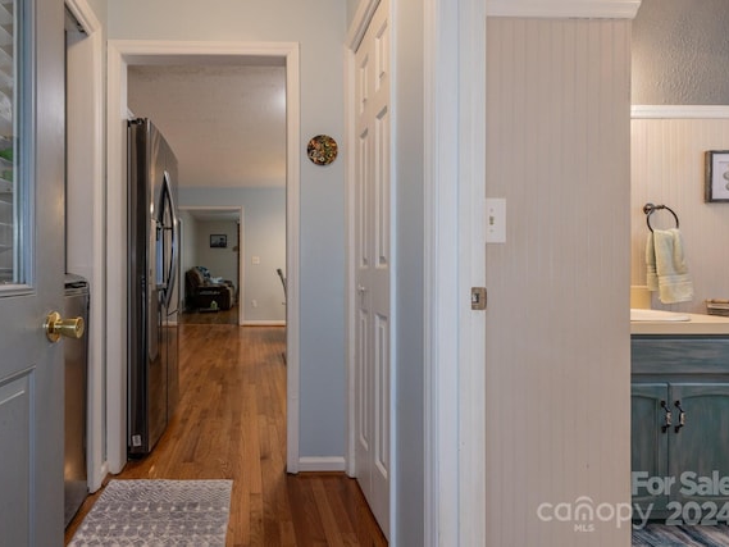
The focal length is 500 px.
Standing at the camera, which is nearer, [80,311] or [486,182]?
[486,182]

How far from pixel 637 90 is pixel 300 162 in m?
1.58

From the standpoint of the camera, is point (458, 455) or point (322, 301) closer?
point (458, 455)

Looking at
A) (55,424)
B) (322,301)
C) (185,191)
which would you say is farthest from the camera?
(185,191)

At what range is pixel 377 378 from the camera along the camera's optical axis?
194 cm

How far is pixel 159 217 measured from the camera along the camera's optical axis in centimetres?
275

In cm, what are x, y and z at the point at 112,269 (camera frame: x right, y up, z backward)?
(-120, 2, -235)

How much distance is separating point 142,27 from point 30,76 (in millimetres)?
1739

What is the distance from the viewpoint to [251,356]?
5637 mm

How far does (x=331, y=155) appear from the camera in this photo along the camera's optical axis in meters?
2.47

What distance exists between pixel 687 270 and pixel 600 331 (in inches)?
42.8

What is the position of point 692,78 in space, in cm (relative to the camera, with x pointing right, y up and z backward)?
(147, 87, -228)

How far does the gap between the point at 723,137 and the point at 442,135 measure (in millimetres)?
1774

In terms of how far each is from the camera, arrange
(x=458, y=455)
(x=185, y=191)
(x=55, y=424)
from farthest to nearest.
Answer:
1. (x=185, y=191)
2. (x=458, y=455)
3. (x=55, y=424)

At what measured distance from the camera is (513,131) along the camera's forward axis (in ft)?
4.70

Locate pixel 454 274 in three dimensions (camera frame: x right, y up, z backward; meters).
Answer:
(0.23, 0.00, -1.28)

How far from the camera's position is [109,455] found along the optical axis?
93.6 inches

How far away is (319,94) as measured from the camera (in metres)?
2.48

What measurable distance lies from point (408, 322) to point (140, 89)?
3469 mm

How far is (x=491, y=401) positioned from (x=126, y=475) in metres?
1.88

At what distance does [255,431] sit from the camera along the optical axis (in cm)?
307

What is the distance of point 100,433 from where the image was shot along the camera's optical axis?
2280 millimetres

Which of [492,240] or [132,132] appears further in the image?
[132,132]
